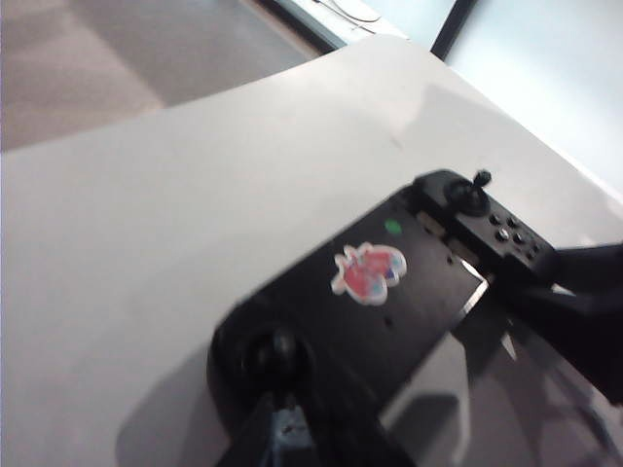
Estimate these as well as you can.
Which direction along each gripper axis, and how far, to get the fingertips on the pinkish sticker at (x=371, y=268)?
The hand-frame displacement from the fingertips to the pinkish sticker at (x=371, y=268) is 0.036 m right, 0.053 m down and 0.138 m forward.
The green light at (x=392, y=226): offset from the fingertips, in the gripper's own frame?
The hand-frame displacement from the fingertips to the green light at (x=392, y=226) is 0.051 m right, 0.045 m down and 0.171 m forward.
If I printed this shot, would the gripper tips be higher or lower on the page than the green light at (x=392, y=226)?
The gripper tips are lower in the shot.
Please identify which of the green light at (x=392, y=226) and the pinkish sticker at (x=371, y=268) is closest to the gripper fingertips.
Of the green light at (x=392, y=226) and the pinkish sticker at (x=371, y=268), the fingers are closer to the pinkish sticker.
